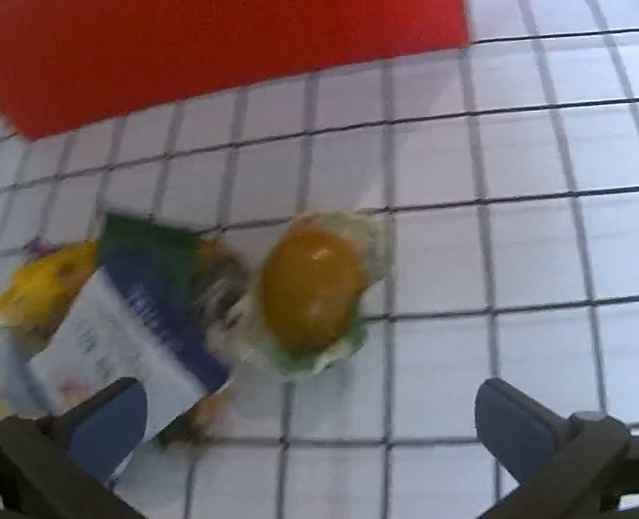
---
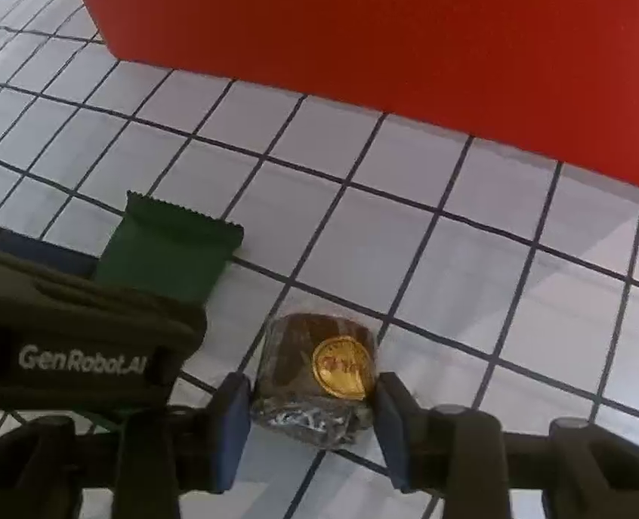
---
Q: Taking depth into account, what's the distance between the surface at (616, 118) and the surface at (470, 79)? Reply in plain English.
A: Approximately 5.6 centimetres.
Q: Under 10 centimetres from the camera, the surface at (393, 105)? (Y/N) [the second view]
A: N.
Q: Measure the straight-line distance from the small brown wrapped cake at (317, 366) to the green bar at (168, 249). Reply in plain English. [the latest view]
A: 10.1 centimetres or so.
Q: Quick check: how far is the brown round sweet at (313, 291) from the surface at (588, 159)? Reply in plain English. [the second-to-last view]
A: approx 12.9 centimetres
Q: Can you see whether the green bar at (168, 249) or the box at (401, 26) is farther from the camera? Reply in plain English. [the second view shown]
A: The farther one is the green bar.
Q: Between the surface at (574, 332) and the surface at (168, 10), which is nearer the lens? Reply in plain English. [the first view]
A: The surface at (574, 332).
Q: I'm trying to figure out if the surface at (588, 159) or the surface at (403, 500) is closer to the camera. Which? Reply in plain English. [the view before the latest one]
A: The surface at (403, 500) is closer.
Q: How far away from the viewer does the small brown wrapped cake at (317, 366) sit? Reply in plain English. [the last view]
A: 13.7 centimetres from the camera.
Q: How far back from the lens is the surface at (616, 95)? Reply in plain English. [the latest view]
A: I'd estimate 16.7 centimetres.
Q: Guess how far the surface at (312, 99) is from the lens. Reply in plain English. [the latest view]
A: Somewhere near 24.7 centimetres.
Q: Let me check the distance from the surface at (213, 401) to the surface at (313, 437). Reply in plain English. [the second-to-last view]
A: approx 4.4 centimetres
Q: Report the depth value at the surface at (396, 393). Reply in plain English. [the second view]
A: That's 11.9 centimetres.
